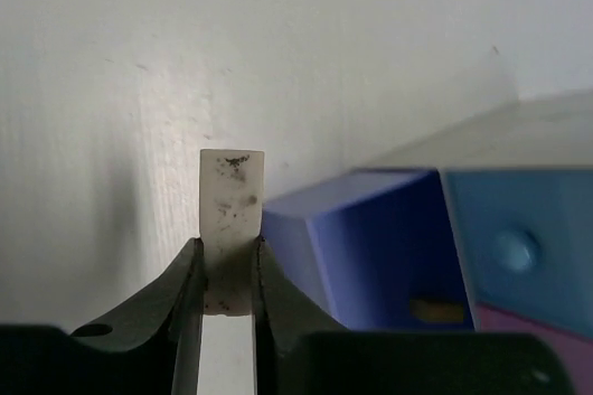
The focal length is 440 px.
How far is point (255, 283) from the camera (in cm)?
10.5
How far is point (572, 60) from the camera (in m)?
0.368
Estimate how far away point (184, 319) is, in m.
0.084
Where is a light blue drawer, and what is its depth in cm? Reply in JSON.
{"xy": [530, 226], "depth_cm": 19.2}
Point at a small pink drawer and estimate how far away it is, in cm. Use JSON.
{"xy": [582, 356], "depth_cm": 18.5}
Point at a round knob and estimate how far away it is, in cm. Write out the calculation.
Pixel: (515, 246)
Opposite edges: (495, 251), (538, 251)
Size in pixels = 538 - 495 = 43 px
Real size ~ 2.0 cm
Depth = focal length * real size / size in pixels = 440 * 2.0 / 43 = 20.5 cm
